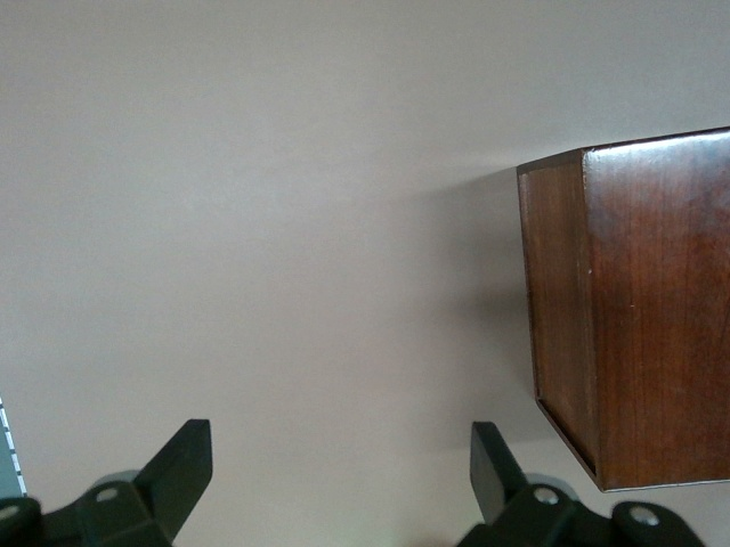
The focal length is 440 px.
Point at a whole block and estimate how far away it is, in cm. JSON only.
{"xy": [627, 219], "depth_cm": 40.2}
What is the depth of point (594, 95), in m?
0.583
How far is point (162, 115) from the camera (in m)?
0.614
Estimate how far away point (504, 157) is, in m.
0.601
